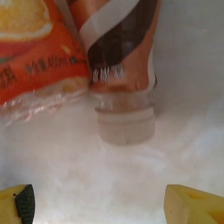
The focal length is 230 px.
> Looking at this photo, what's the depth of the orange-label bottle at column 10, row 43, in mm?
93 mm
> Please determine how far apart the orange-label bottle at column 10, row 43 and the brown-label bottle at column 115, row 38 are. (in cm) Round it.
5 cm
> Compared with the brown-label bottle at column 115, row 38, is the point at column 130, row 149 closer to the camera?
No
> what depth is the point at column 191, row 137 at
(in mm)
141 mm
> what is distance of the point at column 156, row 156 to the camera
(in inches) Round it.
6 in
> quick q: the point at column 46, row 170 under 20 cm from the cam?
Yes
